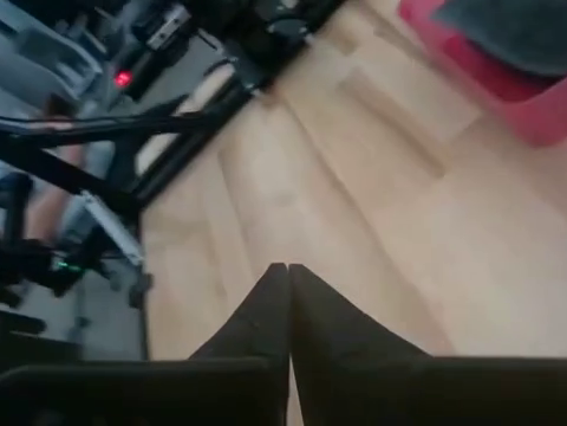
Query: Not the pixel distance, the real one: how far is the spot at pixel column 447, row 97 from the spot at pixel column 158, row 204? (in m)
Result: around 0.479 meters
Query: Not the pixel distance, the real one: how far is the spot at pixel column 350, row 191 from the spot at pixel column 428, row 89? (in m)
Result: around 0.125 meters
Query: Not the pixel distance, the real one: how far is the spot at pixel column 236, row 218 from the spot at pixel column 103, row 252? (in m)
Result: around 0.361 meters
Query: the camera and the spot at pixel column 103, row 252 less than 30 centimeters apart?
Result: no
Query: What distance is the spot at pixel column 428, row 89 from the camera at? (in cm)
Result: around 39.2 centimeters
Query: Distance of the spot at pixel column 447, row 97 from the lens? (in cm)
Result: around 37.4 centimeters
